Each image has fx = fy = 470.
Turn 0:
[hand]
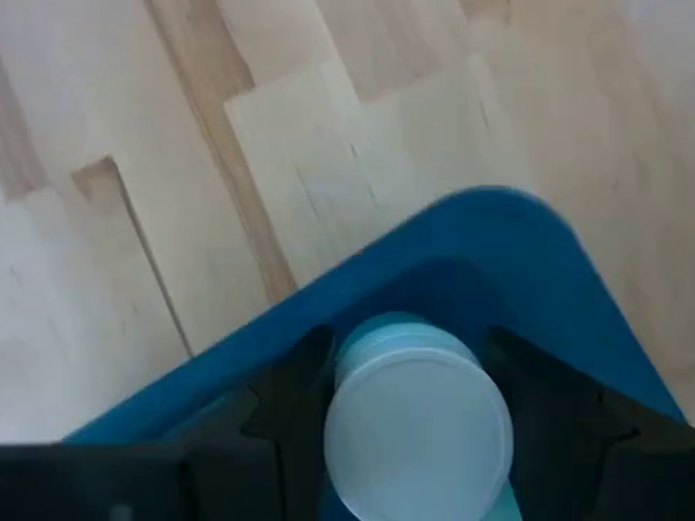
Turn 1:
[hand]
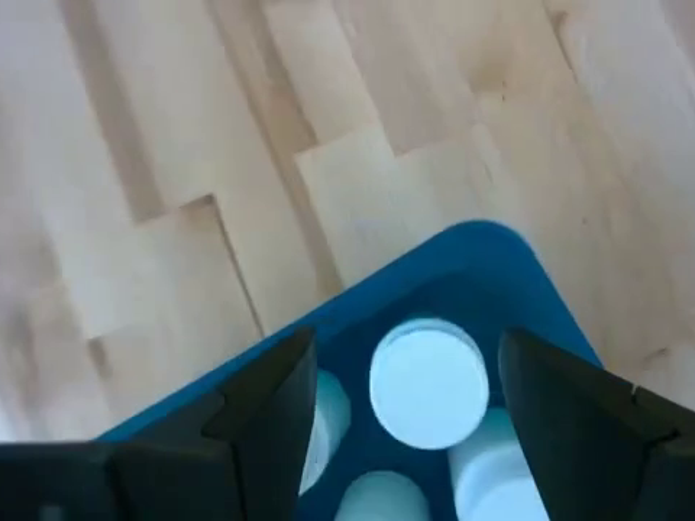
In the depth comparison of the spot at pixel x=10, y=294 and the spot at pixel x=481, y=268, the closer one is the spot at pixel x=481, y=268.
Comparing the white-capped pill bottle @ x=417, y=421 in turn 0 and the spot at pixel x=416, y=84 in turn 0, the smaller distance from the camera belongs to the white-capped pill bottle @ x=417, y=421 in turn 0.
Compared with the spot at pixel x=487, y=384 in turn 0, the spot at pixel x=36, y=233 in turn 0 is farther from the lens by 3.6 inches.
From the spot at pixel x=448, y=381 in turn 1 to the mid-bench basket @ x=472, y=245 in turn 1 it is 3.3 inches.
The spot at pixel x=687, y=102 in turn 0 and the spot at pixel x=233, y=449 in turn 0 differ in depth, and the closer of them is the spot at pixel x=233, y=449 in turn 0.
